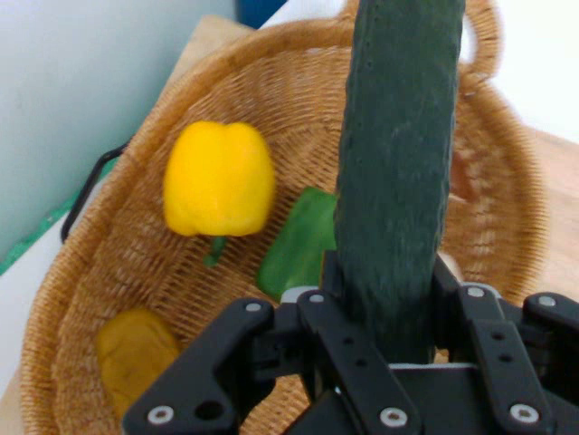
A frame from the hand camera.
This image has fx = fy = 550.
what depth is the basket near x=289, y=82 at
I need it in inches. Answer: 16.2
what is distance between the green pepper near x=298, y=242 and the spot near x=136, y=353
I need it in inches. Answer: 4.6
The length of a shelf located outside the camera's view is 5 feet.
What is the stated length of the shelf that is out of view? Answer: 5 feet
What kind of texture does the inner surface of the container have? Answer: A woven texture
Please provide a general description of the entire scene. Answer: A black robotic gripper holds a long, dark green cucumber above a round wicker basket. Inside the basket are a yellow bell pepper, a green item and a yellow-brown item, with other items partly hidden. The basket rests on a light surface beside a pale wall or panel.
Looking at this photo, what's the depth of the spot at pixel x=173, y=276? I need it in inches. Answer: 15.5
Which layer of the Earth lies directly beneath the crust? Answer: The mantle
If you measured from the camera, would the cucumber near x=398, y=173 or the yellow pepper near x=220, y=178 be closer? Answer: cucumber
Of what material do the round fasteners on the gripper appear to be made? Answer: Metal
